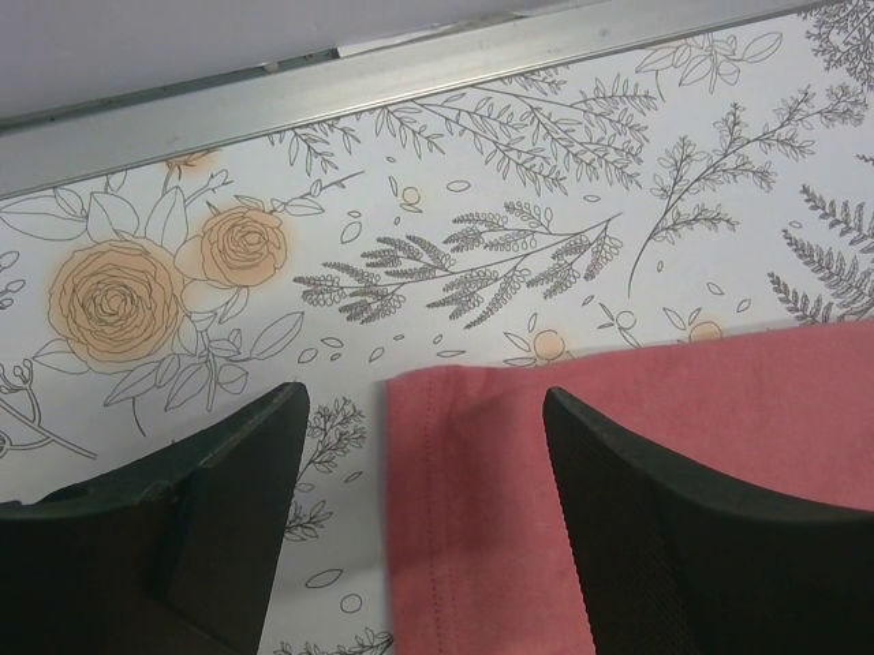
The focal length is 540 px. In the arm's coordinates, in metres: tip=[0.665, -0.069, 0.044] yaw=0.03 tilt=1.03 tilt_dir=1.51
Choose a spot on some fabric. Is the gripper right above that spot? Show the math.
Fabric: pixel (772, 408)
Going straight down, the gripper lands at: (412, 398)
Error right in the picture ≈ 0.127 m
Error up in the picture ≈ -0.002 m
Picture right, in the arm's axes = (cos(yaw), sin(yaw)) = (cos(0.03), sin(0.03)) = (1.000, 0.030)
Picture up, in the arm's axes = (-sin(yaw), cos(yaw)) = (-0.030, 1.000)
Move = error right * picture right + error up * picture up = 0.127 * (1.000, 0.030) + (-0.002) * (-0.030, 1.000) = (0.127, 0.002) m
Target = tip + move = (0.665, -0.069) + (0.127, 0.002) = (0.792, -0.067) m
Length of the move = sqrt(0.127^2 + 0.002^2) = 0.127 m
Lined up (within 0.02 m)? 0.127 >= 0.02, so no
